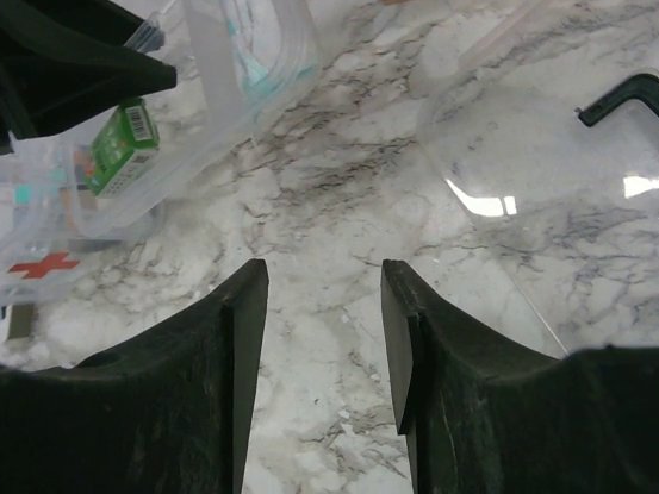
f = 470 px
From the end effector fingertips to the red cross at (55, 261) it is 14.9 in.
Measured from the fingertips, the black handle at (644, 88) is 7.9 in away.
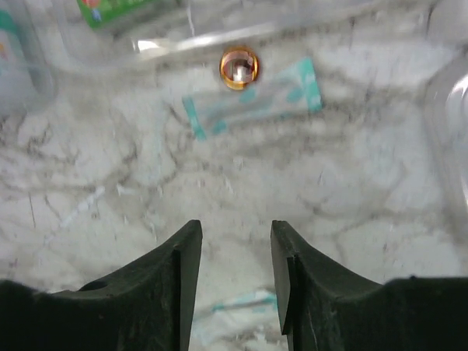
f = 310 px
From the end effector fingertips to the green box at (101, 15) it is 6.1 in.
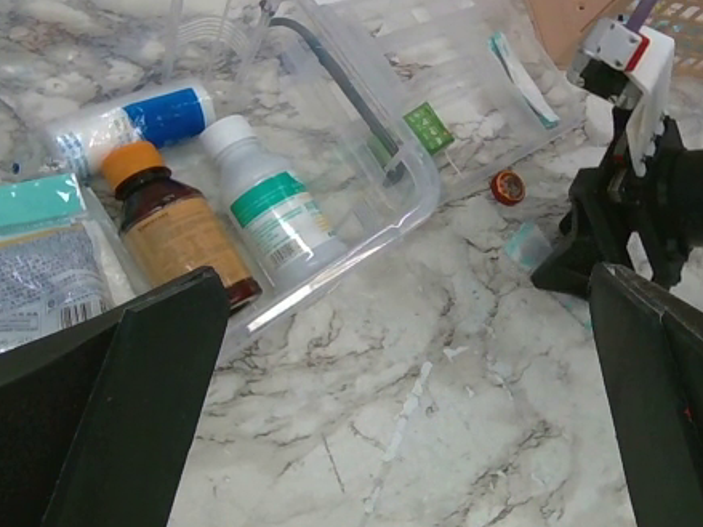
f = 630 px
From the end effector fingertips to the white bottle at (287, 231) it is 7.4 in.
